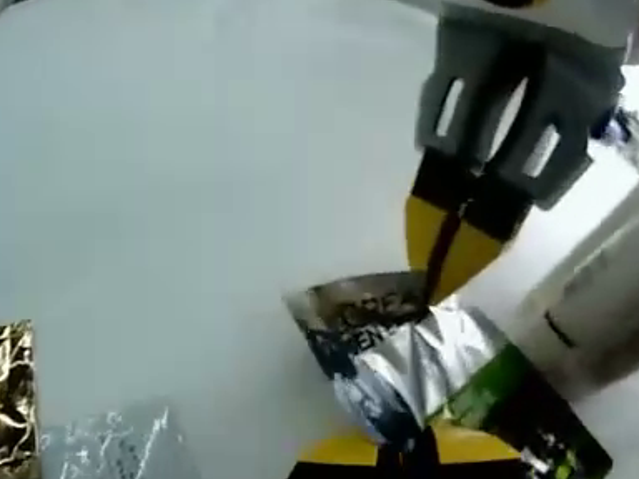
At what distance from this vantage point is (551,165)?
109 millimetres

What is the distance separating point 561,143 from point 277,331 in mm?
131

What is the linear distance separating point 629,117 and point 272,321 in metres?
1.58

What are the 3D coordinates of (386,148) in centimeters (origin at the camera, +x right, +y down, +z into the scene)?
(4.8, -6.7, 25.1)

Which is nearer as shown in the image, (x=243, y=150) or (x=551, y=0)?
(x=551, y=0)

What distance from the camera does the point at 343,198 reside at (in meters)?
0.20

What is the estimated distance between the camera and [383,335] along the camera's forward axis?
0.435 ft

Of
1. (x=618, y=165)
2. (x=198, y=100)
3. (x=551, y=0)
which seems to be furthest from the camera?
(x=618, y=165)

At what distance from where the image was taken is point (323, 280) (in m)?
0.16

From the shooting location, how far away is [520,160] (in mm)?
116

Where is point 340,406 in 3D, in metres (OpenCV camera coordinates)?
(0.006, 0.061, 0.119)

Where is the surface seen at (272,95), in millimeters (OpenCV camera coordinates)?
(-41, -113, 262)

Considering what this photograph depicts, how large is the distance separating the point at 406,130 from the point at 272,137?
12.2cm

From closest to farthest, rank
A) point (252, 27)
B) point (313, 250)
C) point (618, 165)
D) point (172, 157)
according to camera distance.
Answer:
1. point (313, 250)
2. point (172, 157)
3. point (252, 27)
4. point (618, 165)

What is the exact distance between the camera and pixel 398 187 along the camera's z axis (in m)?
0.22

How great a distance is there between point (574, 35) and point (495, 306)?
0.14 metres

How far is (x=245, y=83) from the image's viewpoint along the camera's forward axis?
0.876 feet

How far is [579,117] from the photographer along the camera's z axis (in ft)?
0.33

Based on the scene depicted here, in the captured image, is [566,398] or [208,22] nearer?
[566,398]

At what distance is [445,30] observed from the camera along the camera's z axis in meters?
0.12

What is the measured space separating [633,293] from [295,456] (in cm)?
14.2

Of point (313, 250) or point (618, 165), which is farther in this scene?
point (618, 165)

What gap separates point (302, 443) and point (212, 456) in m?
0.03
